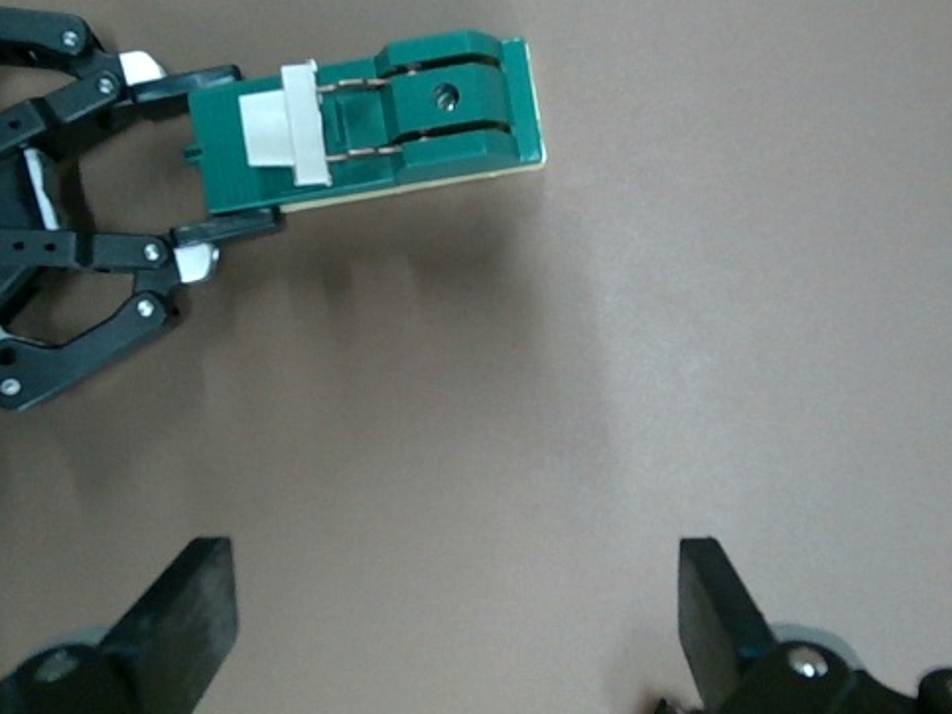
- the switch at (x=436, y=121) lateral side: left
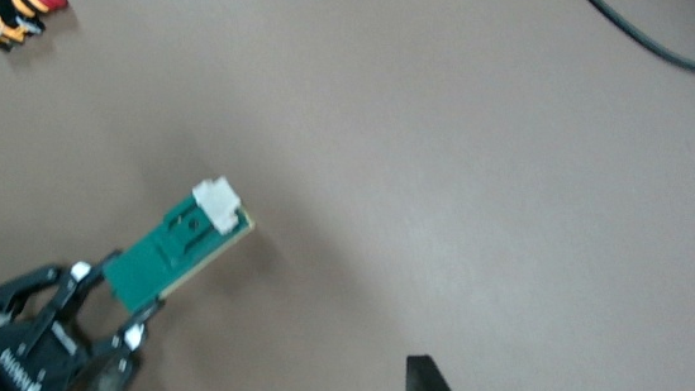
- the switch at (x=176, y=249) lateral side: left
